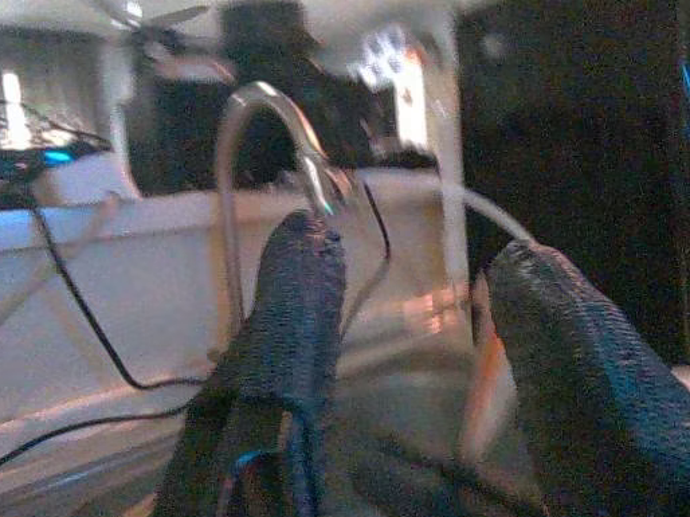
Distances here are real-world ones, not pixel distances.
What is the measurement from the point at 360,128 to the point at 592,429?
0.777 metres

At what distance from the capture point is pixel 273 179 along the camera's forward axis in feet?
2.225

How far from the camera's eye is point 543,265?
8.8cm

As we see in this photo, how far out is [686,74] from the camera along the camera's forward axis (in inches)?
18.70

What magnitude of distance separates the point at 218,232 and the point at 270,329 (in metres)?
0.572

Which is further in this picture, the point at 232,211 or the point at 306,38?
the point at 306,38

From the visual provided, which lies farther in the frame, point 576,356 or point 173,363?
point 173,363

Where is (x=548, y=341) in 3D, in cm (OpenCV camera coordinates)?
(2.9, 1.2, 7.7)

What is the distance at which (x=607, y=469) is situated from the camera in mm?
63

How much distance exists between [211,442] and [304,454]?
0.034 feet

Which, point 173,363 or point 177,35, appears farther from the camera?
point 177,35

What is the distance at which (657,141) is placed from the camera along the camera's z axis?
19.89 inches

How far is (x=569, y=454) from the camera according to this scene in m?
0.069

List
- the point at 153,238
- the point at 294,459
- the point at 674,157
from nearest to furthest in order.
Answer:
the point at 294,459 → the point at 674,157 → the point at 153,238

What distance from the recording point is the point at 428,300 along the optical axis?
855mm

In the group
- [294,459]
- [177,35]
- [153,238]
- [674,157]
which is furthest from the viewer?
[177,35]

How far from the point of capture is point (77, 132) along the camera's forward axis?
1.740 feet

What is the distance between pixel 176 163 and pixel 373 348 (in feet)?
1.167

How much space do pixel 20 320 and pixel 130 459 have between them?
163 mm

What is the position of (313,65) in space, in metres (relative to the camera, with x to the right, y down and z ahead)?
(-0.048, -0.296, 0.825)

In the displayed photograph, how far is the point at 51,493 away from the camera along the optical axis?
475mm

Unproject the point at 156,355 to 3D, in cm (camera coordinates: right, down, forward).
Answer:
(-20.1, 10.4, 59.7)

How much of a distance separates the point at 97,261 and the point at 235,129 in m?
0.189
